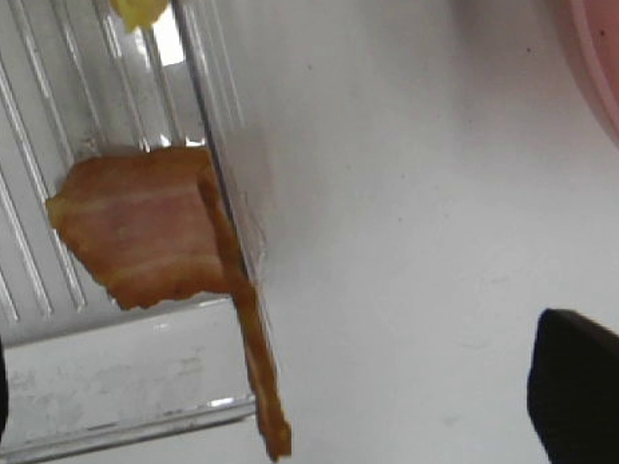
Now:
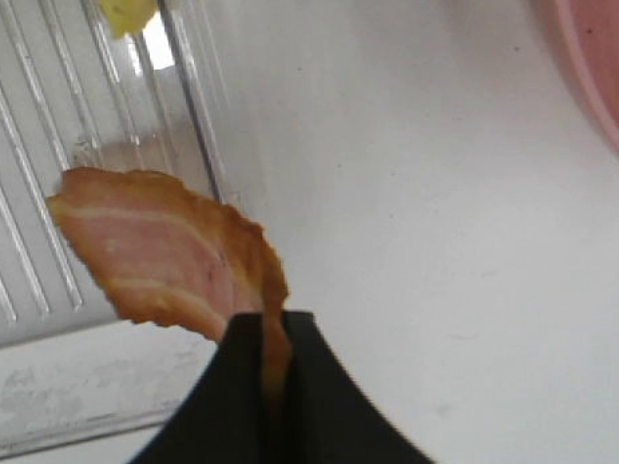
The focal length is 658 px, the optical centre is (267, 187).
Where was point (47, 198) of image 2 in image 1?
[49, 198]
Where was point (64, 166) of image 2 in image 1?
[71, 162]
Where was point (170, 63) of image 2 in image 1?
[180, 59]
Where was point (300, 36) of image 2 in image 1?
[310, 34]
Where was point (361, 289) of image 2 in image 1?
[369, 294]
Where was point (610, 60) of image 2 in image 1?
out of view
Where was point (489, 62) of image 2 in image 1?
[502, 63]
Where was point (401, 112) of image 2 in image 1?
[412, 113]
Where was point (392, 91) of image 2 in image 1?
[403, 91]
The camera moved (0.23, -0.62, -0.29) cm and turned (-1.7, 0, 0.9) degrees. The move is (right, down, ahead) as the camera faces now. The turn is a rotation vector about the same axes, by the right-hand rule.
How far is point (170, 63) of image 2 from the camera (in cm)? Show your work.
Match in image 1: (180, 59)
Lens distortion: small
With the camera's turn undone = (180, 59) rotated by (1.7, 0, -0.9) degrees = (177, 40)
Disparity in y = 40 − 63 = -23 px
Pixels from centre = 40 − 187 = -147 px
Depth = (focal length × move down − pixels from centre × move ahead) ÷ disparity = (658 × (-0.62) − (-147) × (-0.29)) ÷ (-23) = (-407.96 − 42.63) ÷ (-23) = -450.59 ÷ (-23) = 19.6 cm
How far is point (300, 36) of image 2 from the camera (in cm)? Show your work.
Match in image 1: (310, 34)
Lens distortion: small
With the camera's turn undone = (310, 34) rotated by (1.7, 0, -0.9) degrees = (308, 13)
Disparity in y = 13 − 36 = -23 px
Pixels from centre = 13 − 187 = -174 px
Depth = (focal length × move down − pixels from centre × move ahead) ÷ disparity = (658 × (-0.62) − (-174) × (-0.29)) ÷ (-23) = (-407.96 − 50.46) ÷ (-23) = -458.42 ÷ (-23) = 19.9 cm
